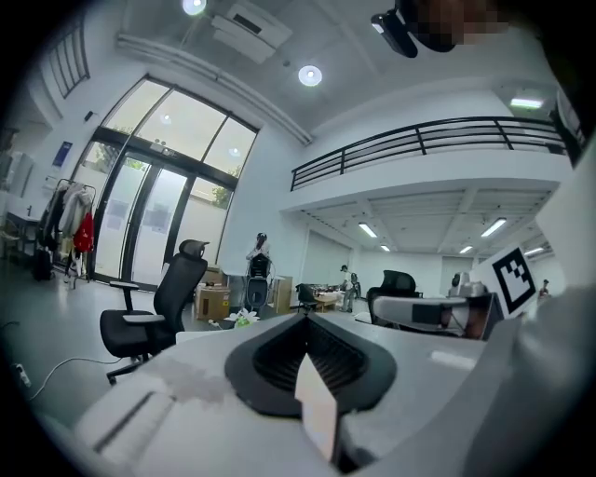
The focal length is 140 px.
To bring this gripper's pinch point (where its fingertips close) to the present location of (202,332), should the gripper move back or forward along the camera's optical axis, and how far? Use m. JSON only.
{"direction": "forward", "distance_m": 0.325}

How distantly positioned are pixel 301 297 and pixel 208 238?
2615 millimetres

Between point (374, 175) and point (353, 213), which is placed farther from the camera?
point (353, 213)

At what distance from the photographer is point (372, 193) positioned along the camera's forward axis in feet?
6.718

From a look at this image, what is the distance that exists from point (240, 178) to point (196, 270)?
8.604ft

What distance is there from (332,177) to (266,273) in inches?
82.46

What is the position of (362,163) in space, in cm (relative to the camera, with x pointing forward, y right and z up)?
(226.6, 111.7, 145.6)

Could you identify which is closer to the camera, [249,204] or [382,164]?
[382,164]

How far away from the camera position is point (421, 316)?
102 millimetres

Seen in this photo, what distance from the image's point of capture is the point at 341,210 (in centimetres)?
333.5

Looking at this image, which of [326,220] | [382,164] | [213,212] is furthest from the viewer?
[326,220]

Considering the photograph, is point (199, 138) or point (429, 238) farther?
point (429, 238)

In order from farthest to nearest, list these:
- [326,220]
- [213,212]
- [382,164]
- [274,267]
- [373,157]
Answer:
[326,220] > [274,267] > [213,212] > [373,157] > [382,164]

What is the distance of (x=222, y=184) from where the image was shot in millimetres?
2696

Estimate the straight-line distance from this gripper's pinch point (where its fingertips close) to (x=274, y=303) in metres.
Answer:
3.154

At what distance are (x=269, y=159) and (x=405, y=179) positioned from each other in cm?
302.6

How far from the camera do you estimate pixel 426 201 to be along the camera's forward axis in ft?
6.718

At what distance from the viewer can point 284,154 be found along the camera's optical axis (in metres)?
3.488

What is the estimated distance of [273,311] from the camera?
2.805 m

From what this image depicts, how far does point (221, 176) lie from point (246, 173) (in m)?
0.555

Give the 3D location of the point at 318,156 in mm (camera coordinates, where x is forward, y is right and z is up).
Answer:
(3198, 428, 2184)

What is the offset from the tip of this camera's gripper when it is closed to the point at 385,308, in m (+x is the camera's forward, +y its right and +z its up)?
(0.024, 0.084, -0.020)

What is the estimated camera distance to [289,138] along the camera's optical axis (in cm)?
357.6

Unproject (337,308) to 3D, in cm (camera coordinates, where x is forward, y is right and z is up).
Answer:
(413.8, 112.9, -211.0)

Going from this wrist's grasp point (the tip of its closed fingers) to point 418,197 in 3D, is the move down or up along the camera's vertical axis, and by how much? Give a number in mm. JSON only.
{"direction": "up", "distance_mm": 861}

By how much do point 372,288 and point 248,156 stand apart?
3626 millimetres

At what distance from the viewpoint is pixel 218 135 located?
8.132 feet
